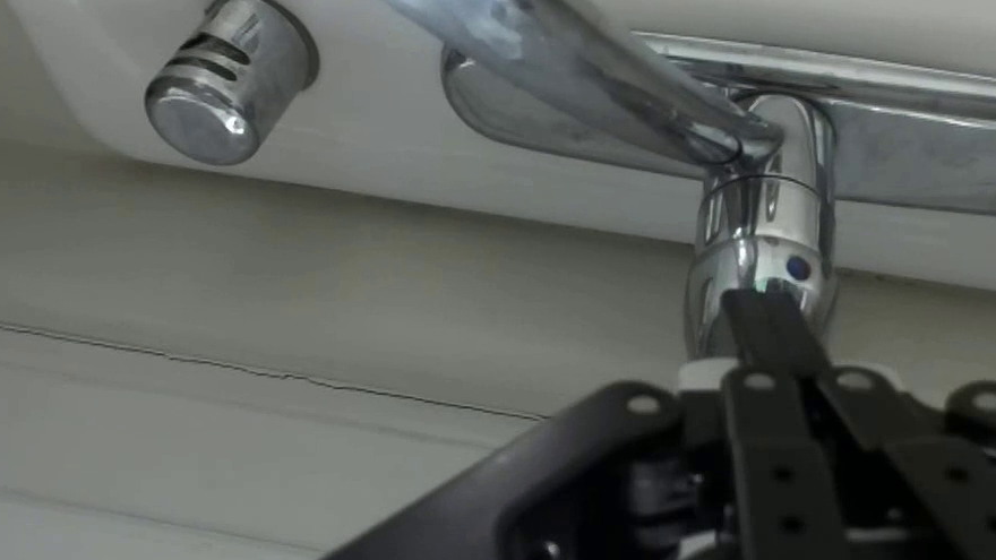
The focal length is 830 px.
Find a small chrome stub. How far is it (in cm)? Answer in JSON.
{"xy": [231, 82], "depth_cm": 29.7}
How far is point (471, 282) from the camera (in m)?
0.385
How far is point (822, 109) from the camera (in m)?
0.298
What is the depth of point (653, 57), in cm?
20.1
